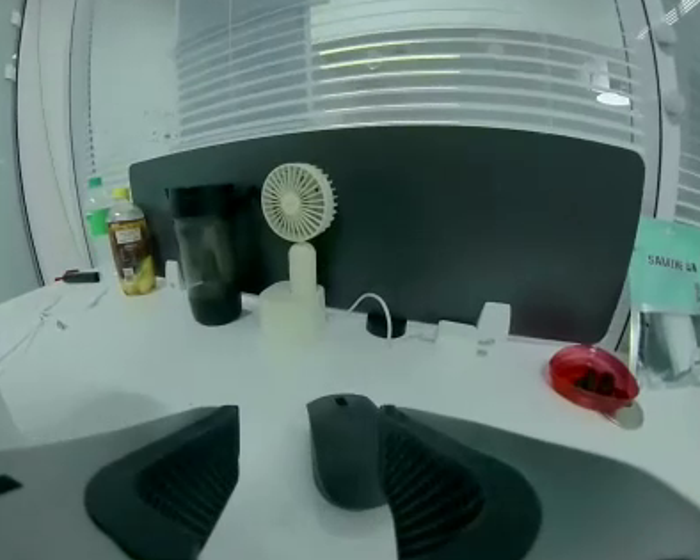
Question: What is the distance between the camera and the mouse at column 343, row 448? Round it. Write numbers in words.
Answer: Seventeen centimetres

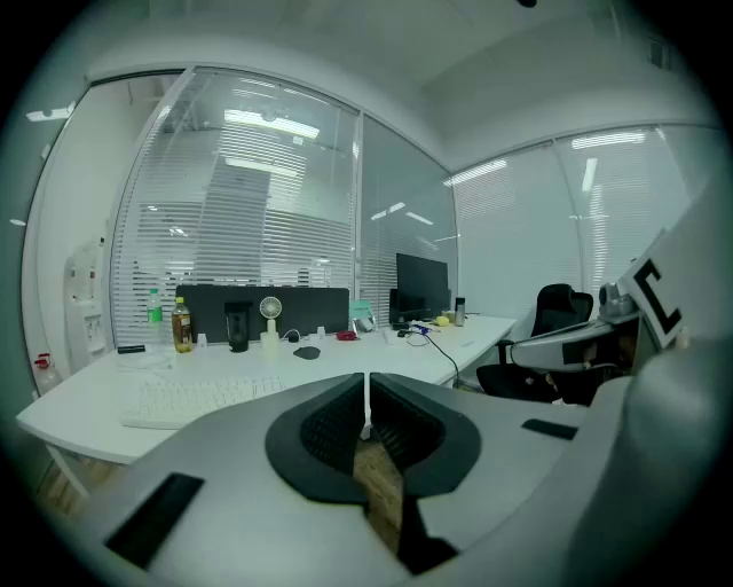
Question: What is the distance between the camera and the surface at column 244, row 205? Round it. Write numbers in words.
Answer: Sixty-seven centimetres

